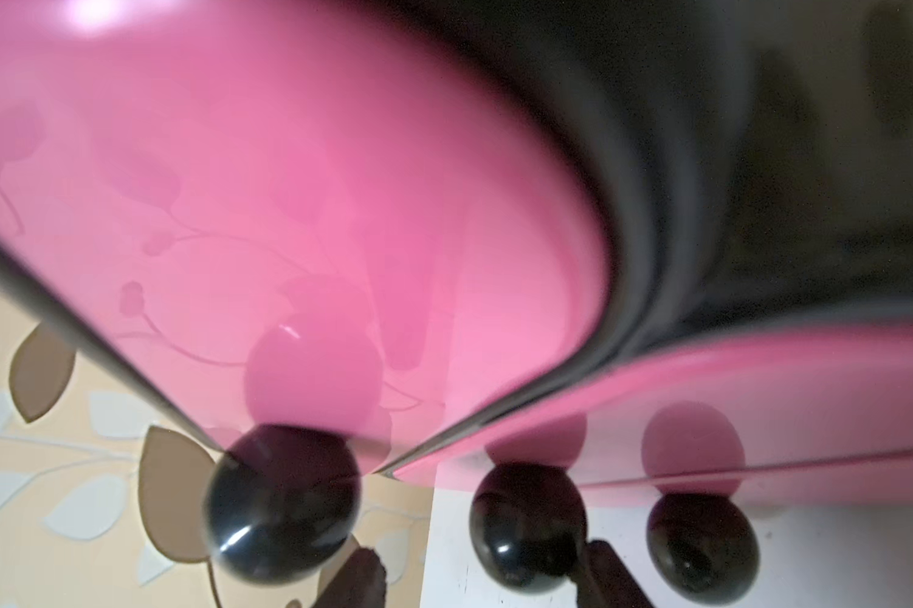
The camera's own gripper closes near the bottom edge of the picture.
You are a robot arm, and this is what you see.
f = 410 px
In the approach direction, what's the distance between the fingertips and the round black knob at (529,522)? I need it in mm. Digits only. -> 5
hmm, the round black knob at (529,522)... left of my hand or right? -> right
